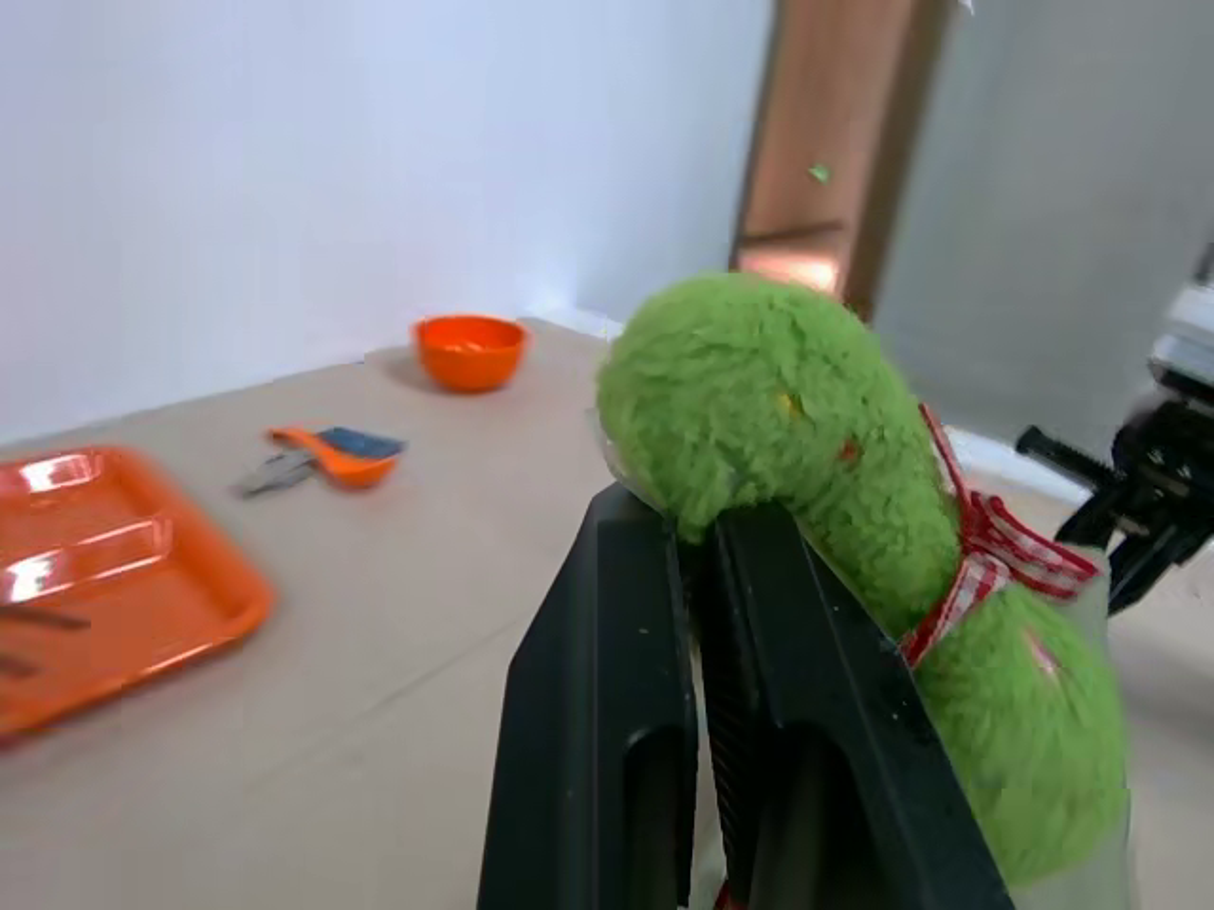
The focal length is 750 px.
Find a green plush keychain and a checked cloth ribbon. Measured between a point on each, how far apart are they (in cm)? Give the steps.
Green plush keychain: pixel (833, 493), depth ~ 8.9 cm
Checked cloth ribbon: pixel (989, 543), depth ~ 9.9 cm
Gap in the image plane ~ 2.5 cm
Depth gap = 9.9 - 8.9 = 1.0 cm
Distance = sqrt(gap in the image plane**2 + depth gap**2) = sqrt(2.5**2 + 1.0**2) = 2.7 cm
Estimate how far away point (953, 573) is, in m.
0.095
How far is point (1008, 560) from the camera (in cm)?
9.9
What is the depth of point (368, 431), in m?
0.597
